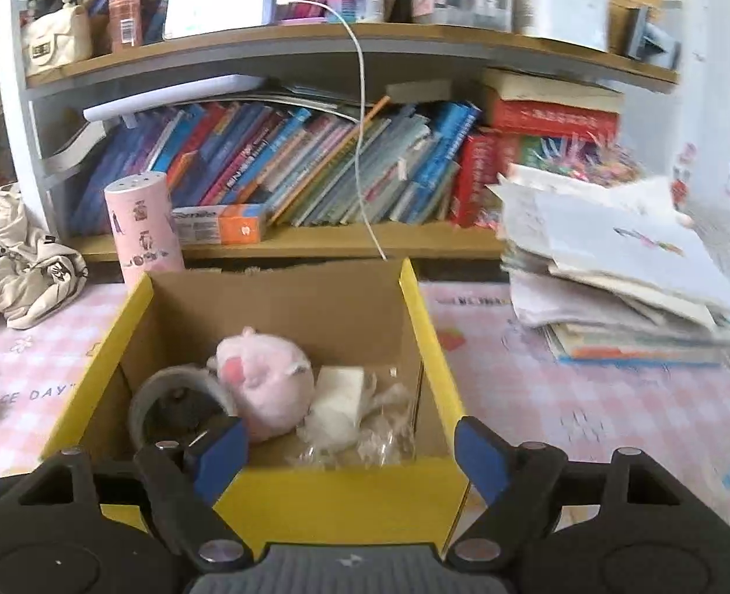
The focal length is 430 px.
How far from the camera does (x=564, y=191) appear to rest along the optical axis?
55.4 centimetres

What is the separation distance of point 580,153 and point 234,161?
505 millimetres

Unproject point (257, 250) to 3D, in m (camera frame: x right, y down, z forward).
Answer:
(-0.146, -0.065, 0.581)

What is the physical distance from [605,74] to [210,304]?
59.1 centimetres

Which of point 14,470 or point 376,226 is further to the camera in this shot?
point 376,226

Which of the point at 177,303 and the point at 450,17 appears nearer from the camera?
the point at 177,303

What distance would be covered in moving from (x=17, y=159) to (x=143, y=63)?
237 millimetres

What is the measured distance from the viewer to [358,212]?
2.061ft

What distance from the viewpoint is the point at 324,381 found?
1.225 ft

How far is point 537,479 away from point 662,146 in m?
0.626

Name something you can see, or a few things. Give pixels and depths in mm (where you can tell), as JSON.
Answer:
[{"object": "plush pig", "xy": [264, 385], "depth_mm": 316}, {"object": "pink canister", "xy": [142, 224], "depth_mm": 461}, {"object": "yellow box", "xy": [424, 496]}]

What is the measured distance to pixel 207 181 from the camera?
59.9 cm

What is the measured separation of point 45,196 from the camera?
515 millimetres

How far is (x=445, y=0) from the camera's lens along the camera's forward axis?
0.402 metres

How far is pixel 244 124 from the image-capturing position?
560 millimetres

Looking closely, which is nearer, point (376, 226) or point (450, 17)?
point (450, 17)

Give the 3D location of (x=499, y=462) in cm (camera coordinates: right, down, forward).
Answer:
(3.4, 4.1, 10.0)

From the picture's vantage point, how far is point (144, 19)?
0.447 metres
